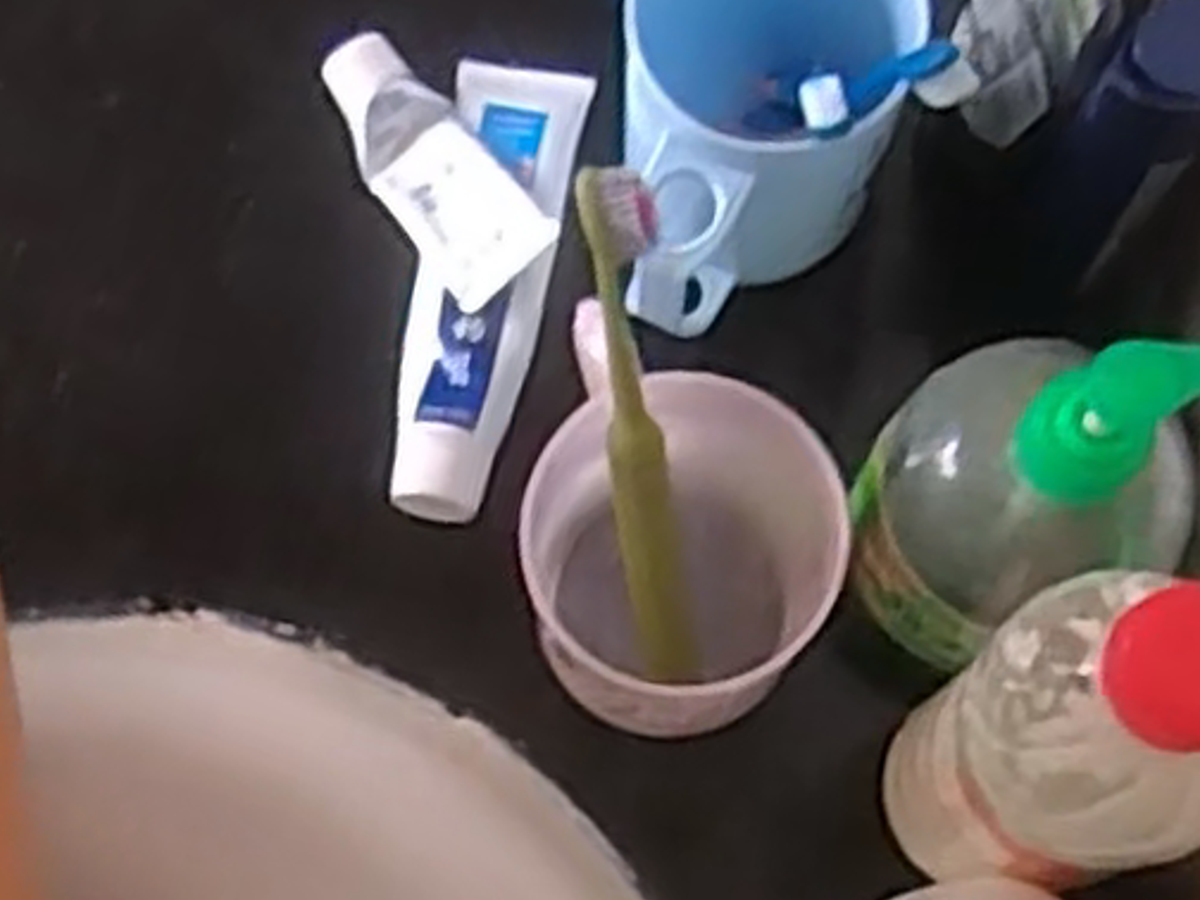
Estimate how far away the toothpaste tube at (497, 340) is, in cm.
55.5
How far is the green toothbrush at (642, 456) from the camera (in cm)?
44.7
